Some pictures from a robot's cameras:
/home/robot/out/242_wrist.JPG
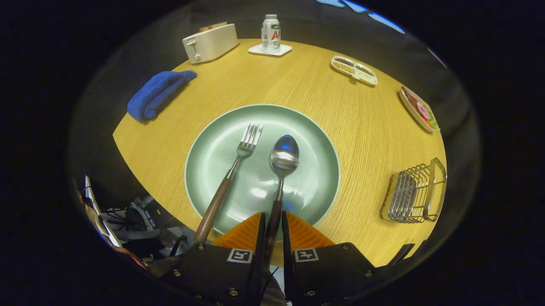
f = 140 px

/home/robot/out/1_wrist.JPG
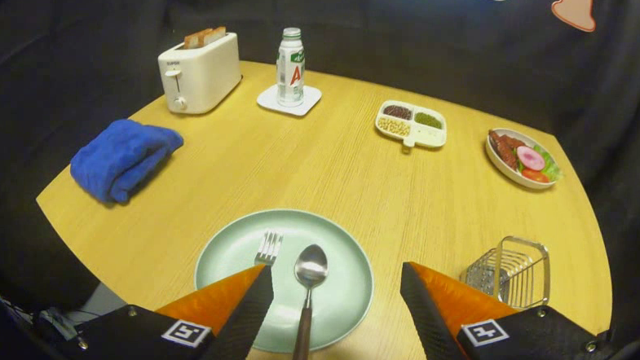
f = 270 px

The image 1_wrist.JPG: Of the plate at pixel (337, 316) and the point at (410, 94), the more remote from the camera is the point at (410, 94).
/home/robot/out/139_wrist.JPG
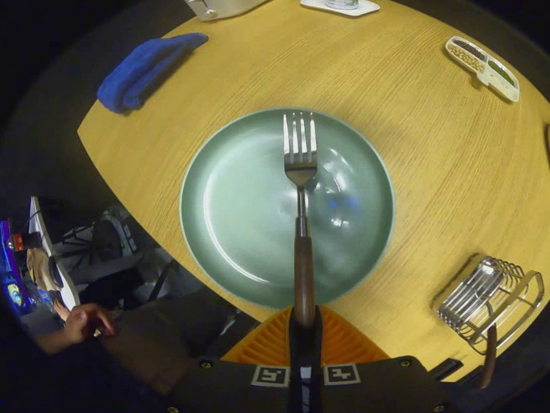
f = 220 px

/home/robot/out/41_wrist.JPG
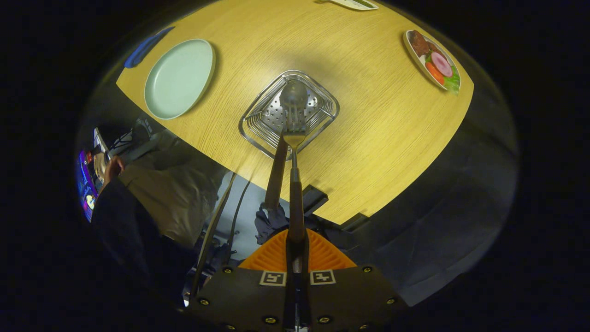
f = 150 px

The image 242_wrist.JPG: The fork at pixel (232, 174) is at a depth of 16.9 centimetres.
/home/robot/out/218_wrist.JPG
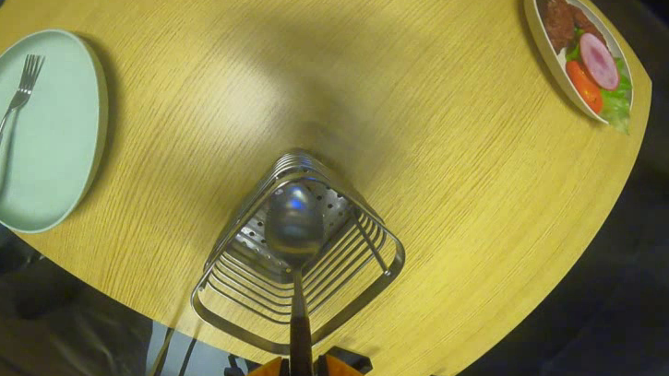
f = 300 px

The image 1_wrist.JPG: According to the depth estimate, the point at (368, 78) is 69.9 centimetres from the camera.
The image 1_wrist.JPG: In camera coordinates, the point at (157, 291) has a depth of 26.0 centimetres.
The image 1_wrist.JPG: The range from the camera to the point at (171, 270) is 28.5 centimetres.
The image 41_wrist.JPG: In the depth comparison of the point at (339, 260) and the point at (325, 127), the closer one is the point at (339, 260).
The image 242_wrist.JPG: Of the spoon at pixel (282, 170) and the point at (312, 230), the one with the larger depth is the spoon at pixel (282, 170).
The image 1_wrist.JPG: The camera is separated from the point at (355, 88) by 68.8 centimetres.
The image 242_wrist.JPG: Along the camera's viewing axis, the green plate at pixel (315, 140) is 19.6 centimetres out.
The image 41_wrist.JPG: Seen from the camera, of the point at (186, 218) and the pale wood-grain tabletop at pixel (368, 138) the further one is the point at (186, 218).
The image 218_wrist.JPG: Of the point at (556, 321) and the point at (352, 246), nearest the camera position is the point at (352, 246).
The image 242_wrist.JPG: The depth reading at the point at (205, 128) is 17.7 centimetres.
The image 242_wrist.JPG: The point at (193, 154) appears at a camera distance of 16.7 centimetres.
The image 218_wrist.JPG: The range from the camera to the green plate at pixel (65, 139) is 17.9 centimetres.
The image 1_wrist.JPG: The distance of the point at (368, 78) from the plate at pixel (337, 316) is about 68.0 centimetres.
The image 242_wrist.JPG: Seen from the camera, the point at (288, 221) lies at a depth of 12.0 centimetres.
